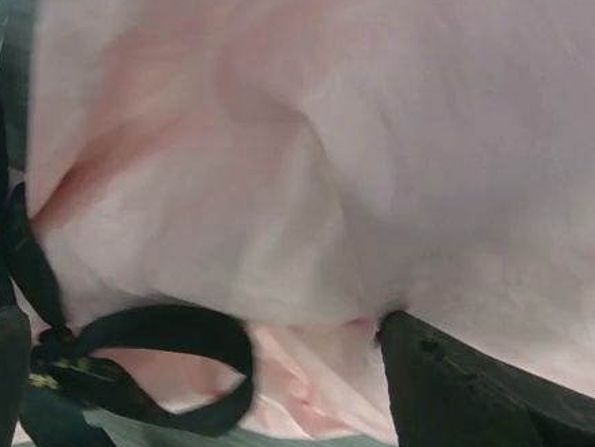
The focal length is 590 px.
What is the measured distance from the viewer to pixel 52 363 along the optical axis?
185mm

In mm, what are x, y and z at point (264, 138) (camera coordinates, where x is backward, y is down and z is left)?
(-177, -25, 10)

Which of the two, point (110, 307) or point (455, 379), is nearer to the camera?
point (455, 379)

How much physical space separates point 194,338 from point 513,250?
102 mm

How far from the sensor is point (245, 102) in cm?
17.9

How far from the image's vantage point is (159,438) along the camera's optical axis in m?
0.27

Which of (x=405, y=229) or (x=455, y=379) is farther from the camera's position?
(x=405, y=229)

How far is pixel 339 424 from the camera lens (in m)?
0.21

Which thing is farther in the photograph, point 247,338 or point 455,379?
point 247,338

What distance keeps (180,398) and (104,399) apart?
2.6 cm

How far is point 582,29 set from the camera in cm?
18.5

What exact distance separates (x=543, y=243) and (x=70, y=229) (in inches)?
5.71

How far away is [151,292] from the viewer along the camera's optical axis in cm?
18.0

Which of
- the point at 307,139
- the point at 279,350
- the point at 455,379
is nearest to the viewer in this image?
the point at 455,379

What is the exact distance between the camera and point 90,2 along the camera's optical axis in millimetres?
163

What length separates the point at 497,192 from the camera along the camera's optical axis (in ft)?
0.60

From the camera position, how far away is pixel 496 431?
9.1 centimetres

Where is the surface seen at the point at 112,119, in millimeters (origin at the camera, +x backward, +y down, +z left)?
(-180, -33, 58)

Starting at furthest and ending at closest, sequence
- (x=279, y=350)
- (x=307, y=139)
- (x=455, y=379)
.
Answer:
(x=279, y=350), (x=307, y=139), (x=455, y=379)

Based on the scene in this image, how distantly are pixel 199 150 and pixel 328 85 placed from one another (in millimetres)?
42

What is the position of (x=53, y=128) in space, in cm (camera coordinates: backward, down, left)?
(-16.9, -2.8, 7.3)

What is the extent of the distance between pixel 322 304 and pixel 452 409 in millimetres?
83
